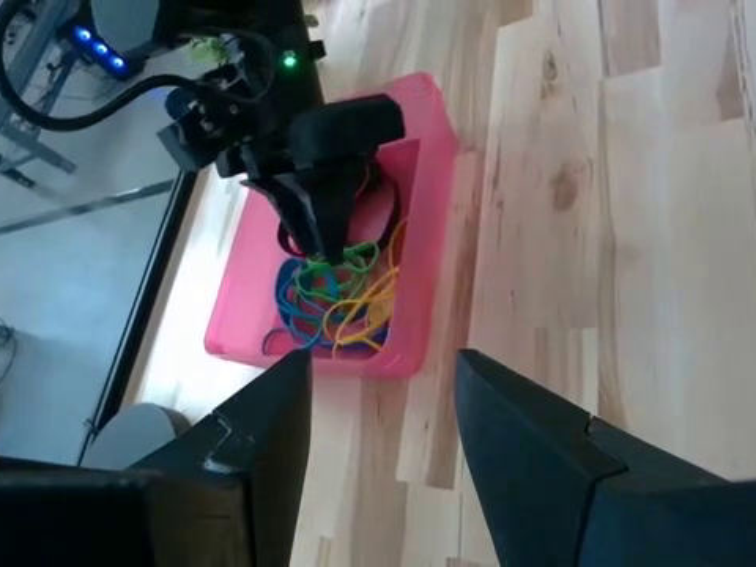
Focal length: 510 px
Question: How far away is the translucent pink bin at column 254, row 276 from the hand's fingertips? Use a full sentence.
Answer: From the fingertips, the distance to the translucent pink bin comes to 40.6 cm.

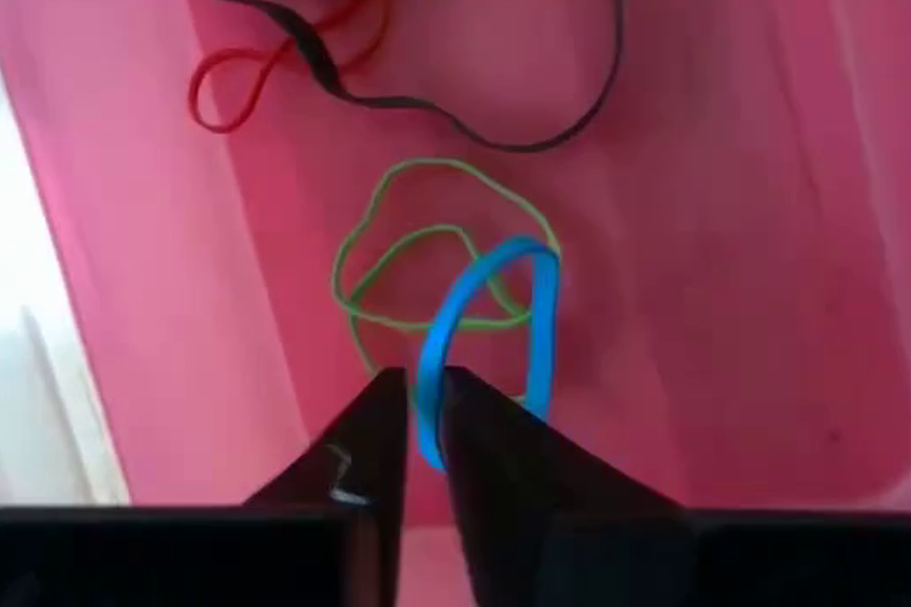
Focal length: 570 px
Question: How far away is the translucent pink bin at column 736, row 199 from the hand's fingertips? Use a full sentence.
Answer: From the fingertips, the distance to the translucent pink bin comes to 9.5 cm.

